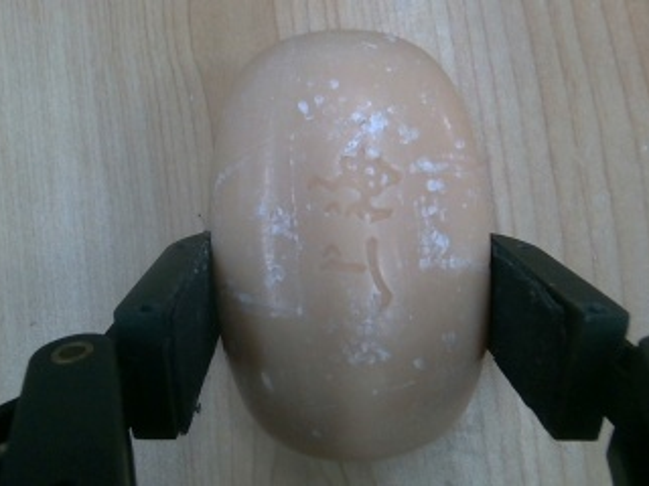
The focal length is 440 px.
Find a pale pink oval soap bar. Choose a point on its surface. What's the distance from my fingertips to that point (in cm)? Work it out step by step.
Where the fingertips would meet: pixel (348, 268), depth ≈ 11.2 cm
Pale pink oval soap bar: pixel (353, 207), depth ≈ 7.3 cm
Ahead = object depth - fingertip depth = 7.3 - 11.2 = -3.9 cm
Right of the fingertips ≈ -0.2 cm
Down from the fingertips ≈ -1.2 cm
Distance = √(ahead² + right² + down²) = √((-3.9)² + (-0.2)² + (-1.2)²) = 4.1 cm
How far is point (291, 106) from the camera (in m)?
0.076
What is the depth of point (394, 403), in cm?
7.4
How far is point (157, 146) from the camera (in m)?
0.112
